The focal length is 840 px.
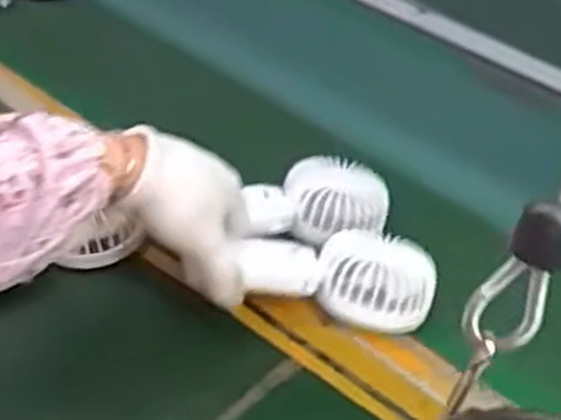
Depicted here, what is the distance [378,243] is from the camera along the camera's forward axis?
0.627m

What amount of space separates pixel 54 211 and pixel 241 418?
183mm

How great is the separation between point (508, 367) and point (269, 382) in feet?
1.059

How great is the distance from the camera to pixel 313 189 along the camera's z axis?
668 mm

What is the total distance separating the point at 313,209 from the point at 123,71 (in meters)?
0.353

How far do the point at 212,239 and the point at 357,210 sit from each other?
0.568ft

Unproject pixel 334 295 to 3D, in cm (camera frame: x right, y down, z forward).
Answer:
(3.8, 6.0, 59.3)

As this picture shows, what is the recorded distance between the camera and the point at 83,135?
50.1cm

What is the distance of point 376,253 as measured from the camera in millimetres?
617

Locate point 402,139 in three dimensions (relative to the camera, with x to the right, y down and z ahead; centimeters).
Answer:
(13.1, -7.6, 90.1)

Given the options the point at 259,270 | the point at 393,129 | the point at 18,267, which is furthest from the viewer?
the point at 393,129

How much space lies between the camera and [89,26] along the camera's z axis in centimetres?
93.2

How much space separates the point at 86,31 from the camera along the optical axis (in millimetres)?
927

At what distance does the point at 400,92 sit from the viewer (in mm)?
919

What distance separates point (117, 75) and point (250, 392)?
1.528ft

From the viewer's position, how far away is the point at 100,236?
0.626 metres

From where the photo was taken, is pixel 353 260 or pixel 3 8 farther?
pixel 3 8

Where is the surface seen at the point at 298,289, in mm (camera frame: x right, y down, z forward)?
(13, 56, 592)

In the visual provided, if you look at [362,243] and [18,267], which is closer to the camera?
[18,267]

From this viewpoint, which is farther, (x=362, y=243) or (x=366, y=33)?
(x=366, y=33)

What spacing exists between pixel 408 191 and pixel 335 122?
16.1cm

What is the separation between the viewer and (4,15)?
0.915 m

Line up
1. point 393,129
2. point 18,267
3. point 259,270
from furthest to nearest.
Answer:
point 393,129 > point 259,270 > point 18,267
